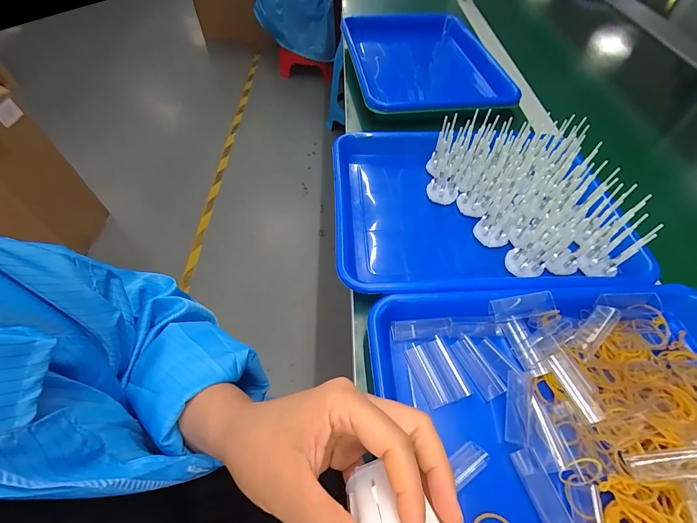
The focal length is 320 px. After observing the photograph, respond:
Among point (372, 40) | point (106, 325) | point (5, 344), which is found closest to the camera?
point (5, 344)

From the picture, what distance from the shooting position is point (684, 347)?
301 mm

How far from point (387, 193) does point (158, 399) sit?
0.33 m

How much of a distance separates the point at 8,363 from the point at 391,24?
0.80 m

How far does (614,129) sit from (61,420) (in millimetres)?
1841

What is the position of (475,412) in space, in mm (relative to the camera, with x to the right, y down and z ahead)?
(106, 126, 267)

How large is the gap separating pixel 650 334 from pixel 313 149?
5.432 ft

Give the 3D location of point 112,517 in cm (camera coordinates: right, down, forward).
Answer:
(-13.0, 14.2, 17.8)

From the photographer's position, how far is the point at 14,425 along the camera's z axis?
0.14 meters

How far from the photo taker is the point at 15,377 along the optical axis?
0.15 m

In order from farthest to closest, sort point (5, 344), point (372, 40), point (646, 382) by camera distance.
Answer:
point (372, 40) > point (646, 382) > point (5, 344)

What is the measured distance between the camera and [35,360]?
0.498 ft

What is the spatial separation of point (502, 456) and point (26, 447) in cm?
29.5

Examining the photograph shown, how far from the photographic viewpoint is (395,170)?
0.45 metres

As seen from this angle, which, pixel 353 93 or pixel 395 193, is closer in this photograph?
pixel 395 193

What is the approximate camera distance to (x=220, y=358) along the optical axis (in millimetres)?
251

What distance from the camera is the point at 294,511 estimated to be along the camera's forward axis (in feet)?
0.50

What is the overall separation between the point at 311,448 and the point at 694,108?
172.0 cm

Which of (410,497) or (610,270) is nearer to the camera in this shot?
(410,497)

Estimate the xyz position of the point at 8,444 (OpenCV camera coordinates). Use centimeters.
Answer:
(-15.0, 8.1, 14.2)

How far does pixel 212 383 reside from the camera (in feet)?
0.76

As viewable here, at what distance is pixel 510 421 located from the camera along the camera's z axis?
0.863ft

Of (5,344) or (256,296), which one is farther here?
(256,296)
